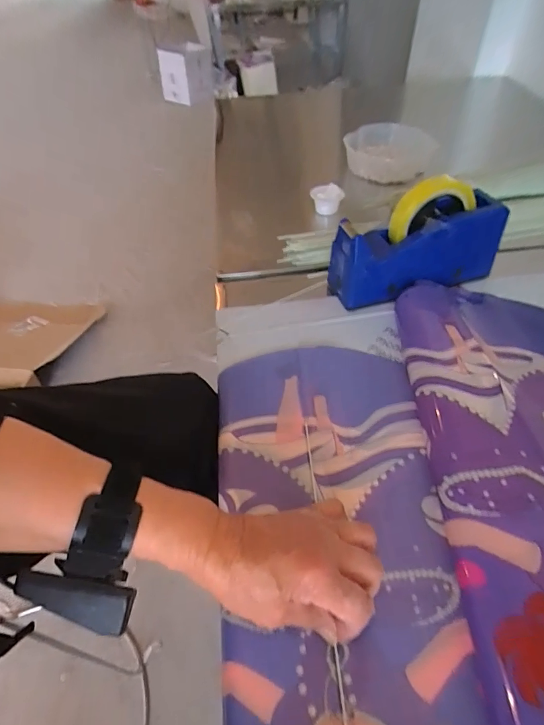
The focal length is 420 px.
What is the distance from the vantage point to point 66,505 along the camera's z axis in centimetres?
25.1

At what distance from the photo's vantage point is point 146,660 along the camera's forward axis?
66.2 cm

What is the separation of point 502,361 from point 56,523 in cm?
42.0

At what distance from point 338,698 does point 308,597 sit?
74mm

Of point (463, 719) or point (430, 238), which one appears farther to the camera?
point (430, 238)

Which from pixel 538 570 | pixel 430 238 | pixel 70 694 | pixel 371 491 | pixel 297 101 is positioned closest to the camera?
pixel 538 570

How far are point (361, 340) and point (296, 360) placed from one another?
8.1 centimetres

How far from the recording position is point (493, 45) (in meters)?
1.122

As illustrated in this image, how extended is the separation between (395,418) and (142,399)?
0.242 m

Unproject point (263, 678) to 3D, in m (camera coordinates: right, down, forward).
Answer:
(-0.006, 0.210, 0.278)

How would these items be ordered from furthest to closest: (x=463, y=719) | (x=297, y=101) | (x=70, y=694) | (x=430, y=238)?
(x=297, y=101)
(x=70, y=694)
(x=430, y=238)
(x=463, y=719)

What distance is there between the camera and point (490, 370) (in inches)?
16.07

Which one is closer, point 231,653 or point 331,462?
point 231,653

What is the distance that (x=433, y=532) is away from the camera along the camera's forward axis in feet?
1.113

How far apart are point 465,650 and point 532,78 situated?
1.531 metres

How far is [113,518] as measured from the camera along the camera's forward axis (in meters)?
0.255

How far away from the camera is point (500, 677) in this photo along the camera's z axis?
0.258m

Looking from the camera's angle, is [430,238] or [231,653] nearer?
[231,653]

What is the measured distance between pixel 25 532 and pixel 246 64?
2.444 metres

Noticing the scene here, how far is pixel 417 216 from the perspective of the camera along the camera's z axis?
48.0 centimetres

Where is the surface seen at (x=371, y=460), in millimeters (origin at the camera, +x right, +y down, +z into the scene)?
(91, 90, 382)

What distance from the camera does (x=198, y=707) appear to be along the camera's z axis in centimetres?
61.6

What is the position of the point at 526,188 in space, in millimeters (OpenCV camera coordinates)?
(396, -272, 651)
